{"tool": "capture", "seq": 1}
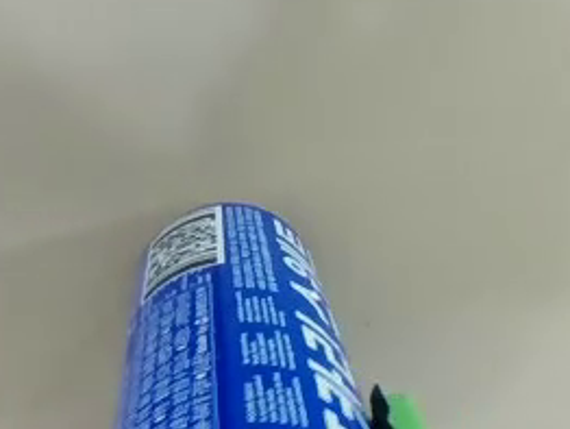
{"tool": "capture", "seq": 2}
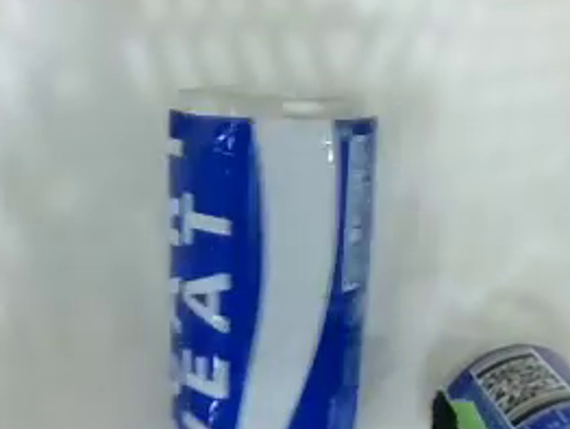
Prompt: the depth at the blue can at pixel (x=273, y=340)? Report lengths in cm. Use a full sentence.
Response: Along the camera's viewing axis, the blue can at pixel (x=273, y=340) is 18.8 cm out.

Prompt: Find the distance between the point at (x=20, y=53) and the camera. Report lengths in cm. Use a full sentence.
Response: From the lens, the point at (x=20, y=53) is about 21.1 cm away.

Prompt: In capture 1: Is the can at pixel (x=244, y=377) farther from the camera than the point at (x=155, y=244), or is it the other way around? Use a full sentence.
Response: Between the point at (x=155, y=244) and the can at pixel (x=244, y=377), the one that lies farther from the camera is the point at (x=155, y=244).

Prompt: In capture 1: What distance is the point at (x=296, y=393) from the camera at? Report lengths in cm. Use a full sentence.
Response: The distance from the camera to the point at (x=296, y=393) is 12.1 cm.

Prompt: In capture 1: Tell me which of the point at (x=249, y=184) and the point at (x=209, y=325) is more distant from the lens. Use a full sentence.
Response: Given the point at (x=249, y=184) and the point at (x=209, y=325), the farther one from the lens is the point at (x=249, y=184).

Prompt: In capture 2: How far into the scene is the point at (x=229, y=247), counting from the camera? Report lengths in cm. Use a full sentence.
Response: In camera coordinates, the point at (x=229, y=247) has a depth of 18.3 cm.

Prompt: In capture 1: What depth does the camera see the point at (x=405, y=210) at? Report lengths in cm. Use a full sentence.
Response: The estimated depth of the point at (x=405, y=210) from the camera is 22.8 cm.

